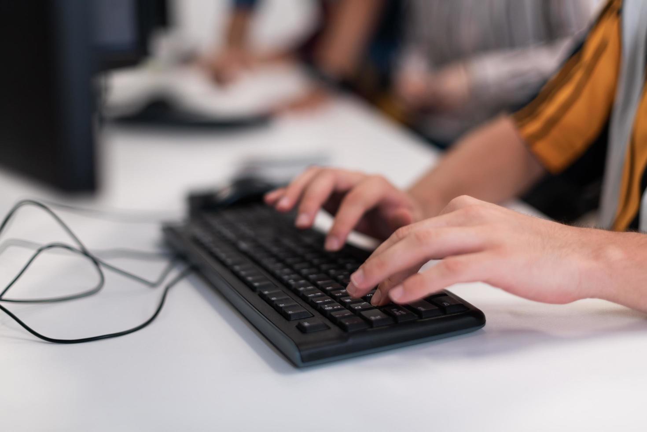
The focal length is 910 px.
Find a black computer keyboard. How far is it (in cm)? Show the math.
Pixel: (306, 287)
Endpoints: (164, 227), (475, 328)
Apparent size = √((475 − 164)² + (328 − 227)²) = 327 px
Real size ≈ 29.0 cm
Depth = focal length × real size ÷ apparent size = 910 × 29.0 ÷ 327 = 80.7 cm
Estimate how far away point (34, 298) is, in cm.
85.5
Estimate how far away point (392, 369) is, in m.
0.731
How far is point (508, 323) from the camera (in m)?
0.801
